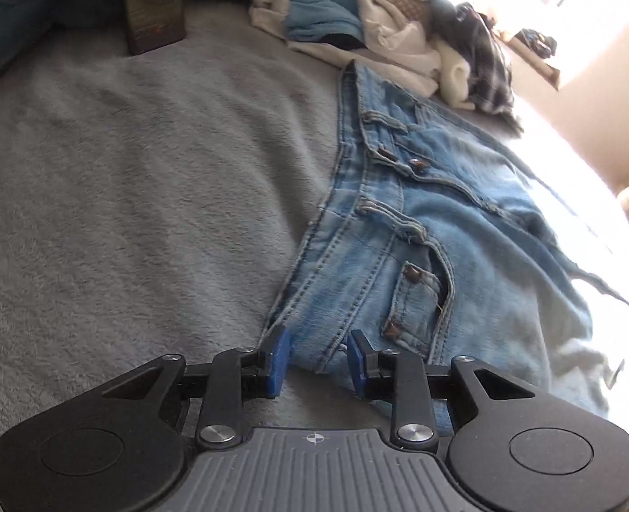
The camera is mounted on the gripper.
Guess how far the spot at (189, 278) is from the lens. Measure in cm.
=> About 16.6 centimeters
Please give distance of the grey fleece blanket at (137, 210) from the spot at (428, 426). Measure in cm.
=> About 17.9 centimeters
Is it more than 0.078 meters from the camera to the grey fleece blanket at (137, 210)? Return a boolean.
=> True
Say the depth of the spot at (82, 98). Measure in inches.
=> About 7.7 inches
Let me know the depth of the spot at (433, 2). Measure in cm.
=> About 42.6 centimeters
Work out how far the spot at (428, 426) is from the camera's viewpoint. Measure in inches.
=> About 2.5 inches
